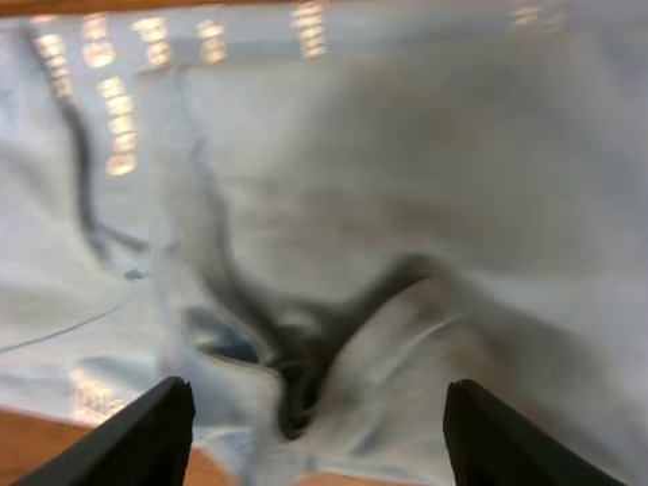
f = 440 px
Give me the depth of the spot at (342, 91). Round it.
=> 0.15 metres.
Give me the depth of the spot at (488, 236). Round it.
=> 0.15 metres.
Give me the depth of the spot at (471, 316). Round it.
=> 0.15 metres.
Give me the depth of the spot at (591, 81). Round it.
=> 0.13 metres.
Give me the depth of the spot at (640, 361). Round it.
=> 0.15 metres.
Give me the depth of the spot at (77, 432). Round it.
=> 0.21 metres.
